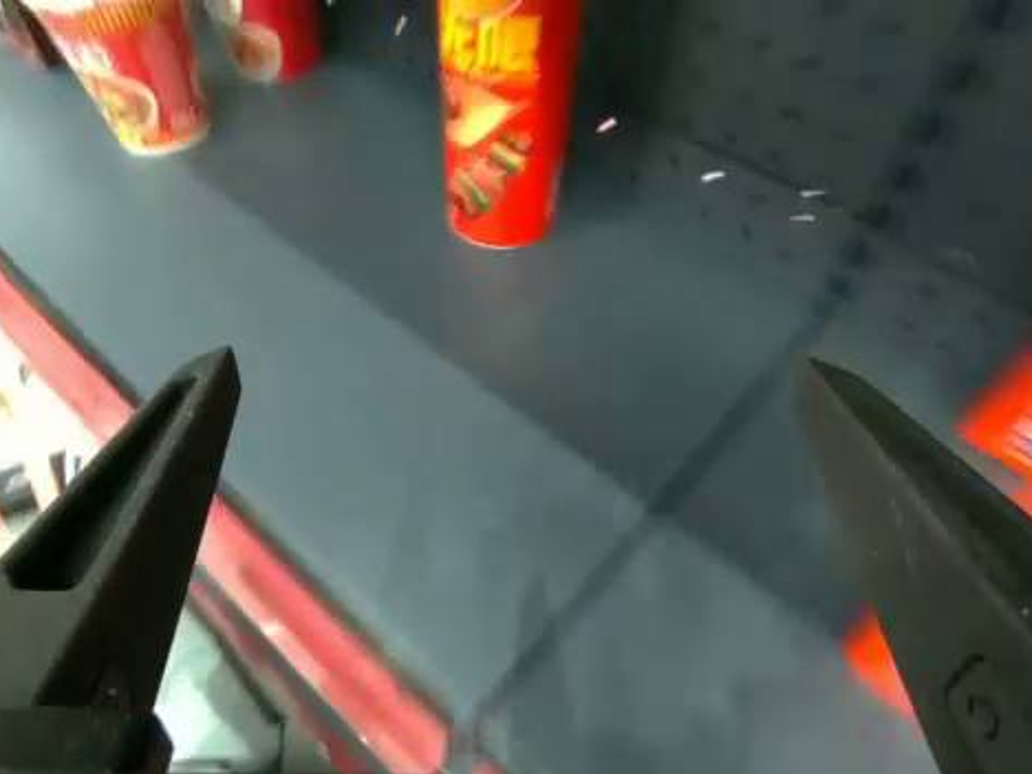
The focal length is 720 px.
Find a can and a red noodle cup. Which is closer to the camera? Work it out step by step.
Can: at (274, 51), depth: about 49.1 cm
Red noodle cup: at (122, 36), depth: about 39.6 cm
Comparison: 39.6 < 49.1
Answer: red noodle cup
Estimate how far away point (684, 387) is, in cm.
33.9
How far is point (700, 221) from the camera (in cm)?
39.1
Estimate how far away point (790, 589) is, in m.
0.284
